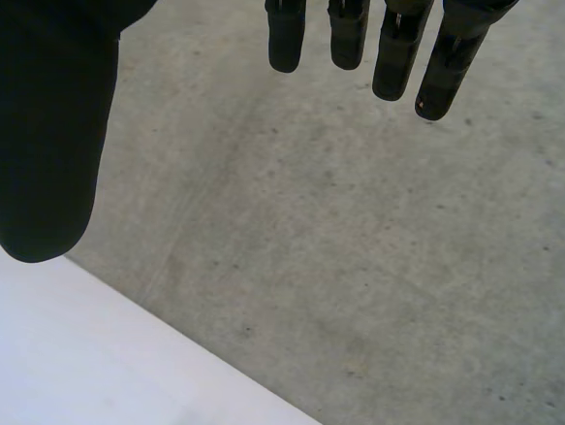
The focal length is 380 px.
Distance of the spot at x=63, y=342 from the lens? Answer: The spot at x=63, y=342 sits about 55.1 cm away.
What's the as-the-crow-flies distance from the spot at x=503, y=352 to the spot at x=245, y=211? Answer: ~50.8 cm
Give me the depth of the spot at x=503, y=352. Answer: The camera is 65.8 cm from the spot at x=503, y=352.
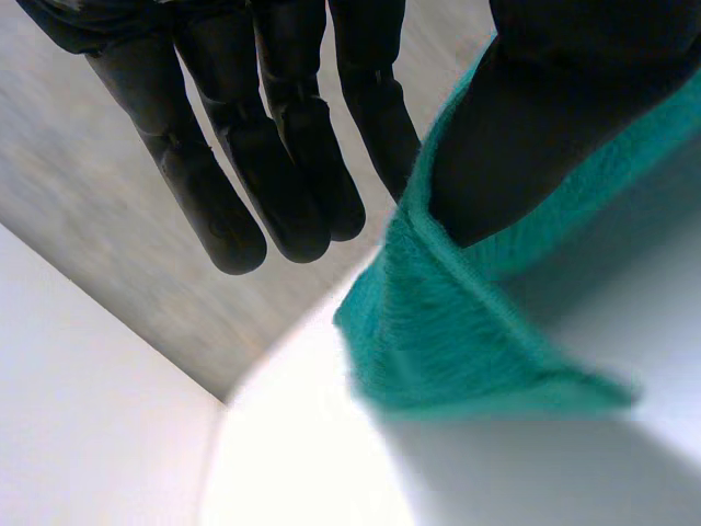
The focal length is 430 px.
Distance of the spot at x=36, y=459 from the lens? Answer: The spot at x=36, y=459 sits about 35.4 cm away.
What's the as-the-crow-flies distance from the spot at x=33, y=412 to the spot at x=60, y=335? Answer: ~11.1 cm
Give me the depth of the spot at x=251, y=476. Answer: The camera is 40.0 cm from the spot at x=251, y=476.
